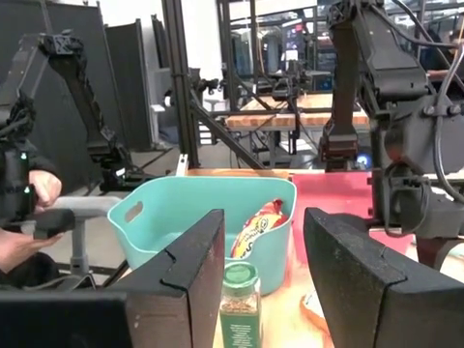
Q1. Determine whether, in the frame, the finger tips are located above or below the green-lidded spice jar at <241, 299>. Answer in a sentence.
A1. The finger tips appear above the green-lidded spice jar at <241, 299> in the frame.

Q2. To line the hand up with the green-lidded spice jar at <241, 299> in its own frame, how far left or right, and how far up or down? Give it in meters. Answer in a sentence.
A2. In the gripper's own frame, pointing the fingers straight at the green-lidded spice jar at <241, 299> calls for a shift of 0.010m to the left and 0.179m down.

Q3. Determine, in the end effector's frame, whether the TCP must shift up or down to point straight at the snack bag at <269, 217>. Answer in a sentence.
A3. To aim directly at the snack bag at <269, 217>, the end effector must shift, in its own frame, down.

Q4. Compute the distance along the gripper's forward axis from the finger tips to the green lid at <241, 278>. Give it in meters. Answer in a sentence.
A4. Ignoring sideways offset, the green lid at <241, 278> is ahead of the fingertips along the gripper's pointing direction by 0.176m.

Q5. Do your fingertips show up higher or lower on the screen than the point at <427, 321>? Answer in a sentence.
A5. In the photo, the fingertips appear higher than the point at <427, 321>.

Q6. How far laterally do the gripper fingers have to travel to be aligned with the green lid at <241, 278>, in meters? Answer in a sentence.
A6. To line the gripper up with the green lid at <241, 278>, it needs to move 0.010m to the left.

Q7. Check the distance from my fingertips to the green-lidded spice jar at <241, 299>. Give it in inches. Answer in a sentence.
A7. Measured at the fingertips, my distance to the green-lidded spice jar at <241, 299> is 9.5in.

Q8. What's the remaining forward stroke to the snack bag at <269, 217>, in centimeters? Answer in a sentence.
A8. The remaining forward travel before the fingers are even with the snack bag at <269, 217> is 31.7cm.

